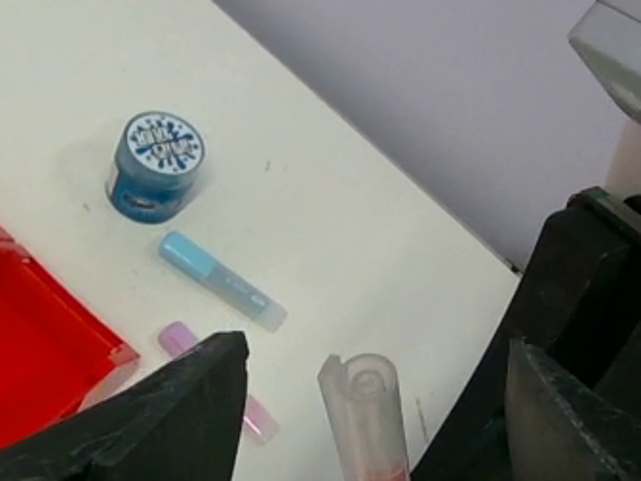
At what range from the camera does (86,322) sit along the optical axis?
1.752ft

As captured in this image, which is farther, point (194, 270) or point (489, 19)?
point (489, 19)

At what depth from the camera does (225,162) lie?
0.714 meters

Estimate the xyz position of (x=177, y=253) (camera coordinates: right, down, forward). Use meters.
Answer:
(-0.115, 0.011, 0.624)

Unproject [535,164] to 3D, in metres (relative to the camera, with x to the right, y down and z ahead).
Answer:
(0.224, -0.079, 0.764)

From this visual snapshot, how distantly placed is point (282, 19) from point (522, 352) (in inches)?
29.98

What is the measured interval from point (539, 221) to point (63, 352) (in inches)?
19.65

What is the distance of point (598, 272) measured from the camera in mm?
172

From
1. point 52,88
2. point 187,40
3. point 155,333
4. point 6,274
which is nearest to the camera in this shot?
point 6,274

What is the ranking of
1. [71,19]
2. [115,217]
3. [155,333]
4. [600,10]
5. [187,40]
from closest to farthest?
[600,10], [155,333], [115,217], [71,19], [187,40]

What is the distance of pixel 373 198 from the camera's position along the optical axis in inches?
30.28

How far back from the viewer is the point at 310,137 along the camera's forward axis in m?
0.777

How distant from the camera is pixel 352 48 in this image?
810mm

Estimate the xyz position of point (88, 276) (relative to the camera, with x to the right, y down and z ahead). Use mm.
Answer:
(-178, 29, 599)

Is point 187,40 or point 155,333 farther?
point 187,40

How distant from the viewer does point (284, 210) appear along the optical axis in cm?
71.2

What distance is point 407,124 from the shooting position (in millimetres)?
824

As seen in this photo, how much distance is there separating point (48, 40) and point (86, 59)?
3.5cm

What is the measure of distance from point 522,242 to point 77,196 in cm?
46.7

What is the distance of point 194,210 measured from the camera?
0.672 metres

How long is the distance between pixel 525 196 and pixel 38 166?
0.476 meters

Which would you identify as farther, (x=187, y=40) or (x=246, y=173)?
(x=187, y=40)

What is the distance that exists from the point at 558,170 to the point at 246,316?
1.165 ft
